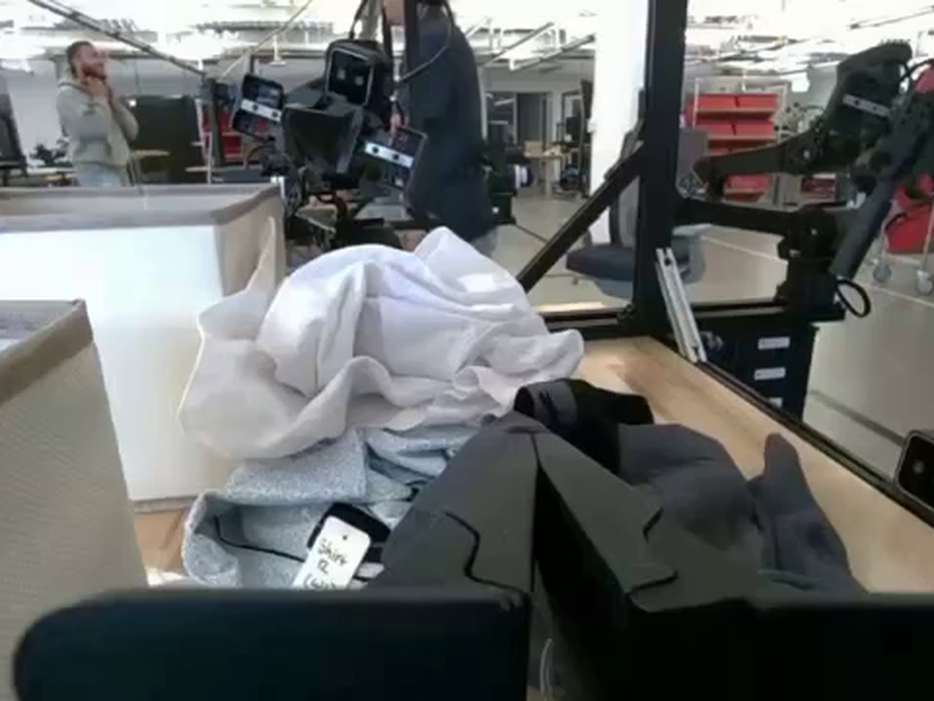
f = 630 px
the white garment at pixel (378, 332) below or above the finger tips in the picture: above
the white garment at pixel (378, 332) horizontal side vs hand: left
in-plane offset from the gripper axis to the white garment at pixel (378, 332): left by 8.1 cm / down by 7.7 cm
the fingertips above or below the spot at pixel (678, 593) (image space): above
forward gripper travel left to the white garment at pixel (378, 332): 31.6 cm
